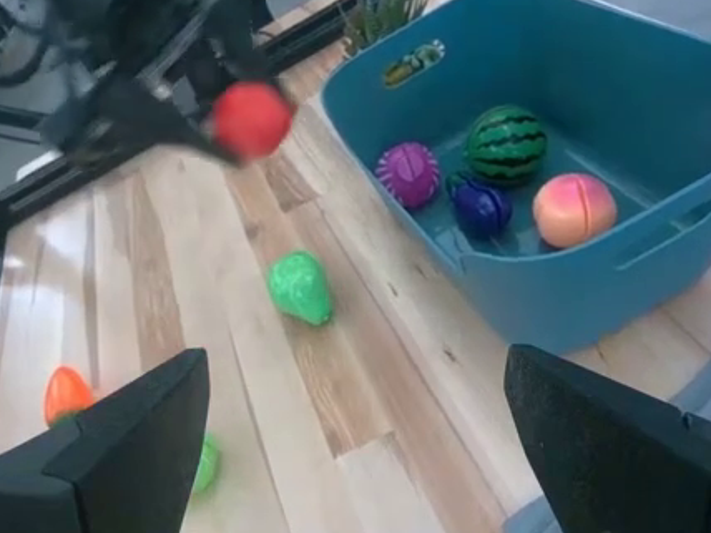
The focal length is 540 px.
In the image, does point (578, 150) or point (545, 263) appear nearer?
point (545, 263)

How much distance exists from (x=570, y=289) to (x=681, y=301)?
0.373 feet

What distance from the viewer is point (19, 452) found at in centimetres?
6.1

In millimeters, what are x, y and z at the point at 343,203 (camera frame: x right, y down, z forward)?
(-13, -60, 519)

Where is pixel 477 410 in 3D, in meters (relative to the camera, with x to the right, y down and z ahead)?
(0.076, 0.091, 0.347)

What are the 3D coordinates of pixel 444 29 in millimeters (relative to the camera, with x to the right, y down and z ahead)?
(73, -197, 459)

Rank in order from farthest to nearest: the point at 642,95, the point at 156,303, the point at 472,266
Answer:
the point at 156,303
the point at 642,95
the point at 472,266

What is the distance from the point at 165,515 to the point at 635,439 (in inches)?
2.67

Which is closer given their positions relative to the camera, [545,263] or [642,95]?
[545,263]

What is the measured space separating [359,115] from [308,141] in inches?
6.11

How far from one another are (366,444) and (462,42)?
33.7cm

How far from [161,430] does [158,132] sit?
0.28 m

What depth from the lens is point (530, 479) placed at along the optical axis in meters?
0.31

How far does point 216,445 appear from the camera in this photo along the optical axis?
0.37 m

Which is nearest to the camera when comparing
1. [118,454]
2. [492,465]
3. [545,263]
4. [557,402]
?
[118,454]

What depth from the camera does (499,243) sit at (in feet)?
1.39

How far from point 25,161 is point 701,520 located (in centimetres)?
98.1

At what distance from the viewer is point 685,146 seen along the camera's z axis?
36.4 cm

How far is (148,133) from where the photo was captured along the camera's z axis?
1.058 ft

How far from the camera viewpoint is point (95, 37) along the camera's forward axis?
0.28 meters

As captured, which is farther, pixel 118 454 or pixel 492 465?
pixel 492 465

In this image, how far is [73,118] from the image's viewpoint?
279mm

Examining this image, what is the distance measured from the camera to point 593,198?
36.7 cm
